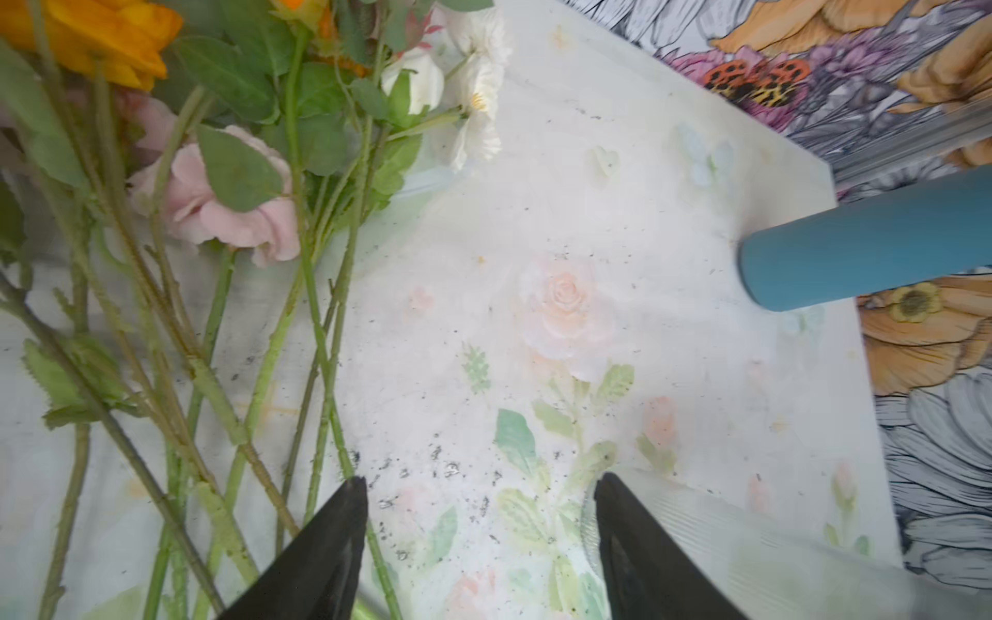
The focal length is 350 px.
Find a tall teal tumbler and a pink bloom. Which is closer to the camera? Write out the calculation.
Tall teal tumbler: at (801, 269), depth ≈ 38.5 cm
Pink bloom: at (198, 218), depth ≈ 17.2 cm
Comparison: 17.2 < 38.5
Answer: pink bloom
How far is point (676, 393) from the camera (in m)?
0.355
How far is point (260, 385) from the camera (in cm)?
19.3
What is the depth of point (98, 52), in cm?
15.3
